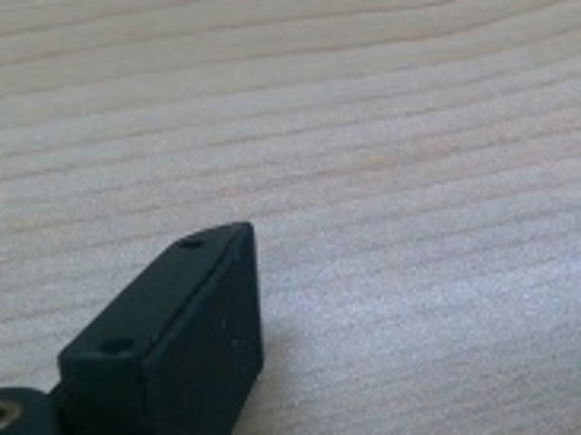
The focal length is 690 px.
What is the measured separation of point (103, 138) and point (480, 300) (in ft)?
0.250

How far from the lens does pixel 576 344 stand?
0.106m

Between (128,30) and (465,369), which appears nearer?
(465,369)

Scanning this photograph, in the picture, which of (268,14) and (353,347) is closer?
(353,347)

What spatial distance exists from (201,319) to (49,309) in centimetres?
5.4

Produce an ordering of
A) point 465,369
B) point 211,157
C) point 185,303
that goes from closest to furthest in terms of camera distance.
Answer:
1. point 185,303
2. point 465,369
3. point 211,157

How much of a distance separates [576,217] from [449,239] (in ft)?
0.078

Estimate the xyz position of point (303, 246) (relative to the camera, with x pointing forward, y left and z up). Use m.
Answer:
(0.122, -0.003, -0.005)

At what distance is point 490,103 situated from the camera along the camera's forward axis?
0.132 m

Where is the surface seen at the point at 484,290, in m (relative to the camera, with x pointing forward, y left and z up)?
(0.113, -0.033, -0.012)

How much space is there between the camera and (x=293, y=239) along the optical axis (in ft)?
0.402

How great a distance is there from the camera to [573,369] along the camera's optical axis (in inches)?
4.10

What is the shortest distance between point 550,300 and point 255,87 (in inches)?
2.77

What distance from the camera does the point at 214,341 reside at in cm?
8.0

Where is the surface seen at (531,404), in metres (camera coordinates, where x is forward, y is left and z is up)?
(0.102, -0.038, -0.029)

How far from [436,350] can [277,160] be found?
0.047 metres

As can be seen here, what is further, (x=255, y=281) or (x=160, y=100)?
(x=160, y=100)

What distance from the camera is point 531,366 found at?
0.346 ft

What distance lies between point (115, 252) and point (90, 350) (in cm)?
6.0

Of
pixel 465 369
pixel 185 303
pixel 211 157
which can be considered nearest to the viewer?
pixel 185 303

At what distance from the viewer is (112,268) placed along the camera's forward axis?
12.4 cm

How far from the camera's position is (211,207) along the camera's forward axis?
12.8cm

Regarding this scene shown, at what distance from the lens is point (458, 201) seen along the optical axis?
12.2 centimetres
